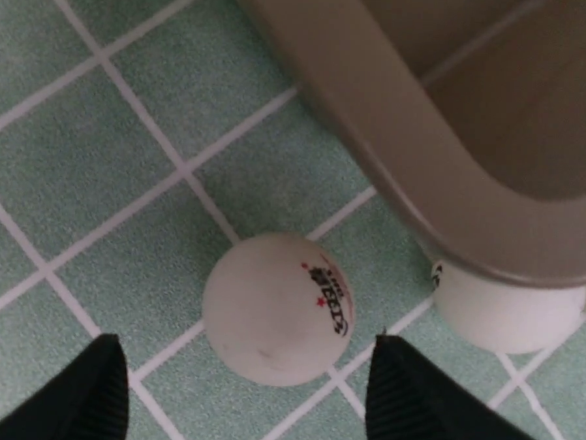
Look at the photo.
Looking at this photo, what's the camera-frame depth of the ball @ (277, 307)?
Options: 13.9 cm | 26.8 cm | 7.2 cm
13.9 cm
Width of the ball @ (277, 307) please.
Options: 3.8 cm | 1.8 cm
3.8 cm
